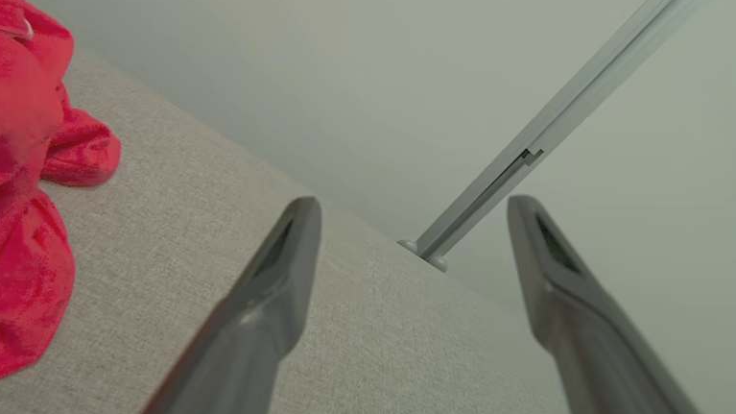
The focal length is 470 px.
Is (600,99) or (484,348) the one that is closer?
(484,348)

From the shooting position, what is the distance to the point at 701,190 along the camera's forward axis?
0.76 m

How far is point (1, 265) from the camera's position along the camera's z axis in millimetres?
202

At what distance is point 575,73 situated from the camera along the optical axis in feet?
2.17

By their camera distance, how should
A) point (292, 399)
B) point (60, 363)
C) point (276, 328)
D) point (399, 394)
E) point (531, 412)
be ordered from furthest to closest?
1. point (531, 412)
2. point (399, 394)
3. point (292, 399)
4. point (60, 363)
5. point (276, 328)

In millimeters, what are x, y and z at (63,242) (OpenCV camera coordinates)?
(-139, 16, 232)

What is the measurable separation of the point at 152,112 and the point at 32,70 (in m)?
0.20

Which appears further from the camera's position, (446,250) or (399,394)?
(446,250)

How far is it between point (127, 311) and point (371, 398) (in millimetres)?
145

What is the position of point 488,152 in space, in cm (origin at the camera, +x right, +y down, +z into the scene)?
(19.2, -8.7, 72.8)

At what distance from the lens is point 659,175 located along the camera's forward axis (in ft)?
2.46

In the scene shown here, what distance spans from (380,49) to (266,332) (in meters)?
0.61

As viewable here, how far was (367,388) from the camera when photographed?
0.977 feet

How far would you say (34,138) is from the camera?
0.617ft

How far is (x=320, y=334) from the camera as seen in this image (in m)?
0.31

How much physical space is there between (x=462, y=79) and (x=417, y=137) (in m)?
0.11

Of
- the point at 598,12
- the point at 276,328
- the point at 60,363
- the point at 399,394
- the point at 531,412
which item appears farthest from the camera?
the point at 598,12

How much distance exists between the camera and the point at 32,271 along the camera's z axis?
20.9 cm

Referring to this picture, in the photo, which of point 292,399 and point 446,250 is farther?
point 446,250

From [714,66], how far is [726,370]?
72.1 centimetres

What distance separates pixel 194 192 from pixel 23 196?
0.13 meters

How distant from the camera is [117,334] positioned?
0.23m

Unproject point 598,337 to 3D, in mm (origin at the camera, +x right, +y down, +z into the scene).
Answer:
(34, 19, 67)
